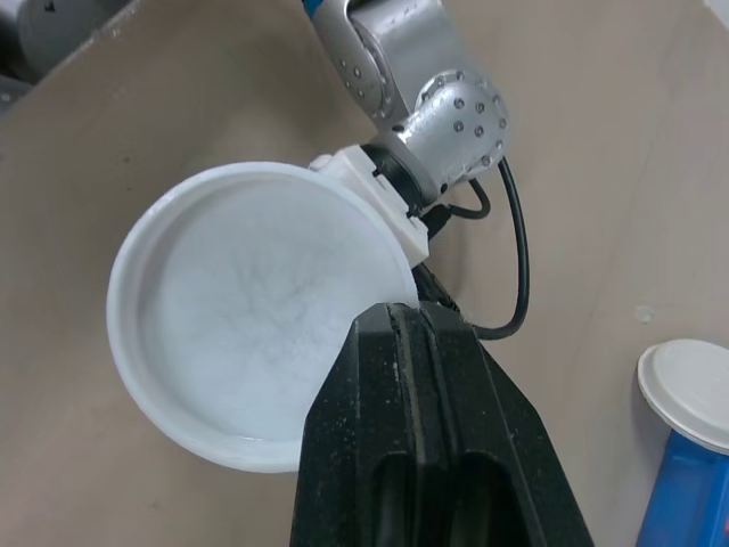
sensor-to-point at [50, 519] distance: 20 centimeters
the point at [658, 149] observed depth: 43 centimeters
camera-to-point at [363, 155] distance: 18 centimeters
